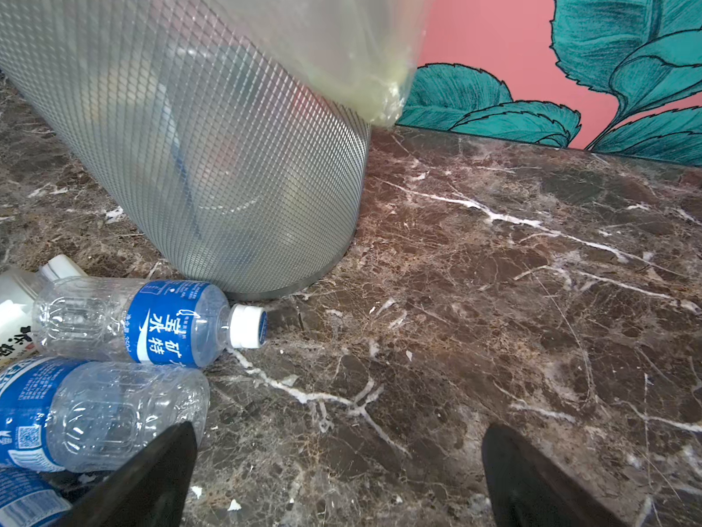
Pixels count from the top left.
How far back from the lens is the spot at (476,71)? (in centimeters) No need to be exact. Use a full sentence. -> The spot at (476,71) has a depth from the camera of 42cm.
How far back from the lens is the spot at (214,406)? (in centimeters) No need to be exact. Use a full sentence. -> The spot at (214,406) has a depth from the camera of 22cm.
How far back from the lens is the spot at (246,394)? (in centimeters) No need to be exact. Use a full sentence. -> The spot at (246,394) has a depth from the camera of 23cm.
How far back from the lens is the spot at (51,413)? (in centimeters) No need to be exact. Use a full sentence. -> The spot at (51,413) has a depth from the camera of 16cm.
